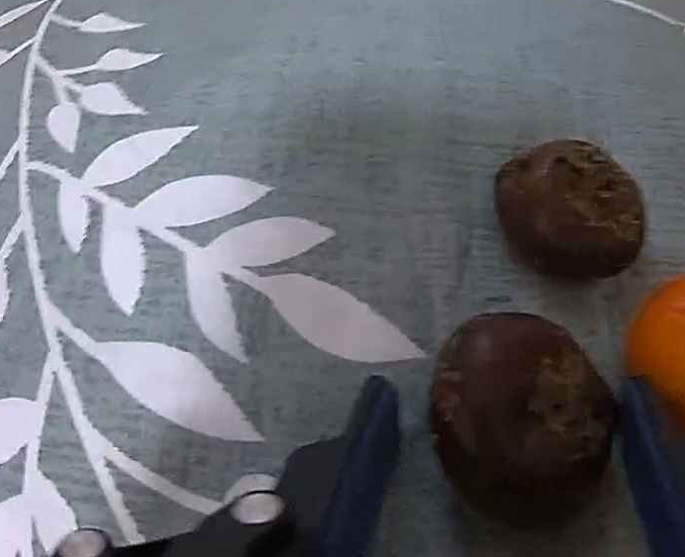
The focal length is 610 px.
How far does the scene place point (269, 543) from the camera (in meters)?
0.078

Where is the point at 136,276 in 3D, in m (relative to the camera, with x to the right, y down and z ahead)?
(-0.055, 0.000, 0.155)

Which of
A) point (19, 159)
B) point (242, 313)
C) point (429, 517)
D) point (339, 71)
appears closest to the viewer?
point (429, 517)

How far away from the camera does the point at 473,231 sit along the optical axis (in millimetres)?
162

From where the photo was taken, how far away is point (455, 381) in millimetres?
110

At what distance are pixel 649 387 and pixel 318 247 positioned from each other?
89mm

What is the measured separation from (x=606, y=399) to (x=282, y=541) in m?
0.068

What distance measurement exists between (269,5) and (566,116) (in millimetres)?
129

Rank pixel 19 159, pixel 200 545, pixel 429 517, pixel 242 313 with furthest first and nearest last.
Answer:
pixel 19 159
pixel 242 313
pixel 429 517
pixel 200 545

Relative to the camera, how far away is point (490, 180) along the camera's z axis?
0.565 ft

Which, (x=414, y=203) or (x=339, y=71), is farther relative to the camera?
(x=339, y=71)

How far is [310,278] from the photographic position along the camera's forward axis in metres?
0.154

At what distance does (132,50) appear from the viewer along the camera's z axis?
214 millimetres

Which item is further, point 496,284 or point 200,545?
point 496,284

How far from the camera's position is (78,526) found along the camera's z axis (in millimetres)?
117

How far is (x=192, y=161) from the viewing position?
17.8 centimetres

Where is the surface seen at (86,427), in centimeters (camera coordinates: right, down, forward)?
(-6.1, 3.4, 13.0)

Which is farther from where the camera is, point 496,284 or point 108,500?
point 496,284

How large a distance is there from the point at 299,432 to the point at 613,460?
0.228 ft

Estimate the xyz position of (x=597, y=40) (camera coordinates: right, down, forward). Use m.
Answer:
(0.100, -0.098, 0.219)

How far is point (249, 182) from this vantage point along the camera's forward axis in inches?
6.81

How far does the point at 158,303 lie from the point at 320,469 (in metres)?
0.074

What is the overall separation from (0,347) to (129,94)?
99 mm
